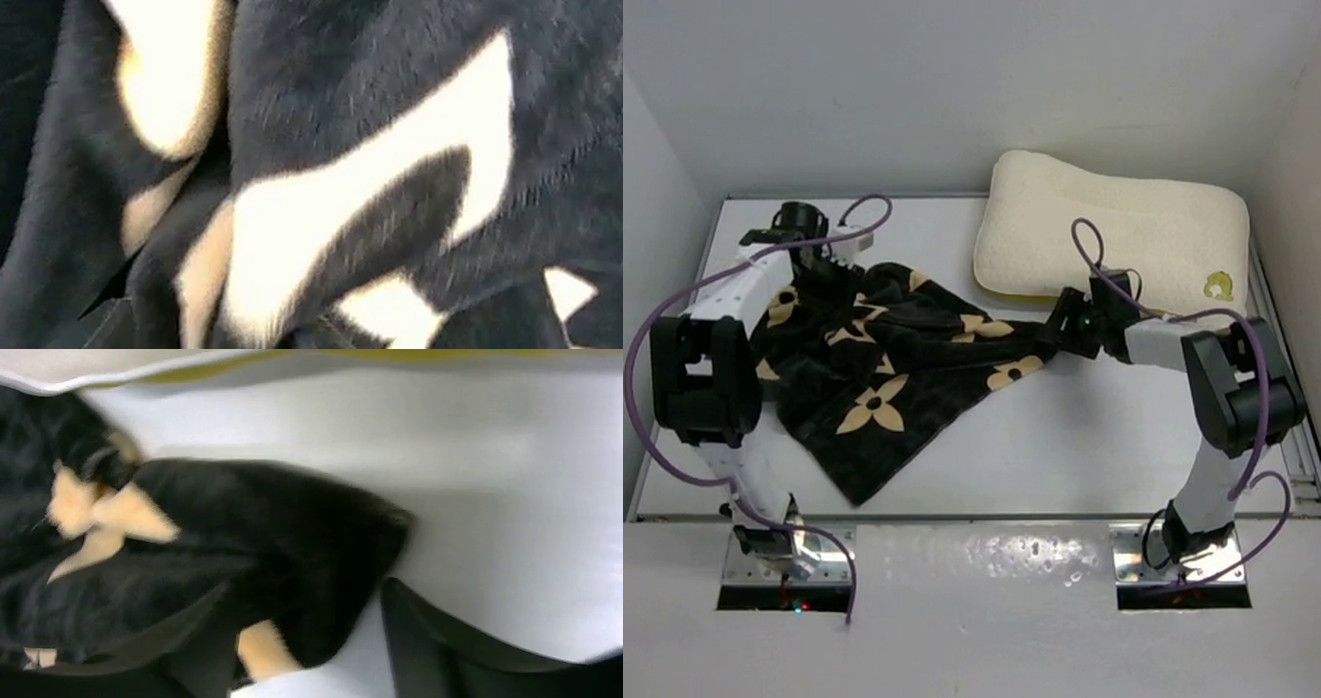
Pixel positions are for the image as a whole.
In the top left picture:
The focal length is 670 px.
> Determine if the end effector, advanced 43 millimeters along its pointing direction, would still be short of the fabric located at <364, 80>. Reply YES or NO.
NO.
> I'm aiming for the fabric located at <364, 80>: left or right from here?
Right.
